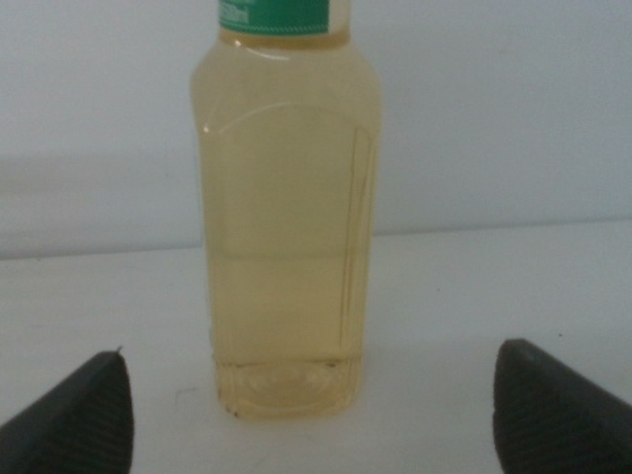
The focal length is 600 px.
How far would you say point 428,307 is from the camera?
328 millimetres

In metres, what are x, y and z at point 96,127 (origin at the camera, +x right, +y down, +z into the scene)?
(-0.116, -0.058, 0.311)

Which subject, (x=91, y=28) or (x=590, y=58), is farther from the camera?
(x=590, y=58)

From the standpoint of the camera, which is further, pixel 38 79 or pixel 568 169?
pixel 568 169

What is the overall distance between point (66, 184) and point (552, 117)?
27.7 centimetres

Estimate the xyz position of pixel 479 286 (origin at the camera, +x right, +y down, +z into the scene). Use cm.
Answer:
(9.5, 2.9, 35.0)

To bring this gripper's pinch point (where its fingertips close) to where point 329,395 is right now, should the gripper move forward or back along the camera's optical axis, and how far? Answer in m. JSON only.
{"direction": "forward", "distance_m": 0.126}

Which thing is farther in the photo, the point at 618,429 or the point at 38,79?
the point at 38,79

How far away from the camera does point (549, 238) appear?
400 millimetres

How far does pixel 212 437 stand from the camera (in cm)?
24.1

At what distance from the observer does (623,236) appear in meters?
0.41

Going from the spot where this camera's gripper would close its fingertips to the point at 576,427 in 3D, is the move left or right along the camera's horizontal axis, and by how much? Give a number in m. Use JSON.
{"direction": "right", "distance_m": 0.039}

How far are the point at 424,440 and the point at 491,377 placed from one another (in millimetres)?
56

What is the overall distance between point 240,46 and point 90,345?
6.87 inches

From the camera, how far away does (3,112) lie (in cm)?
30.0

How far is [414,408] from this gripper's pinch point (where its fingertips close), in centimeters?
15.4

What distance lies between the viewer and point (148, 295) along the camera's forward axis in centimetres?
32.0

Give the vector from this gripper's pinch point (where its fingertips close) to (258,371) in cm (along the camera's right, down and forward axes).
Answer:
(-2.1, 2.1, 11.2)

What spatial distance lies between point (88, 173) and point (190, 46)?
3.55 inches

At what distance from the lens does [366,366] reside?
0.925ft

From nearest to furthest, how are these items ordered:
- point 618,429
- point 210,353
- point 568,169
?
point 618,429, point 210,353, point 568,169

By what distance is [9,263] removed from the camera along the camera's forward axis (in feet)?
1.11

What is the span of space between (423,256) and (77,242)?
20.8 cm

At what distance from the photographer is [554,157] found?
36.4cm

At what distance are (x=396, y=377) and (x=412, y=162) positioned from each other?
13.3cm

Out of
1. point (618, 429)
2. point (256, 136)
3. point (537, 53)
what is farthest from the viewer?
point (537, 53)

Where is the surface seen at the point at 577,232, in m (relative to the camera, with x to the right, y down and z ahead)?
(0.175, -0.003, 0.409)
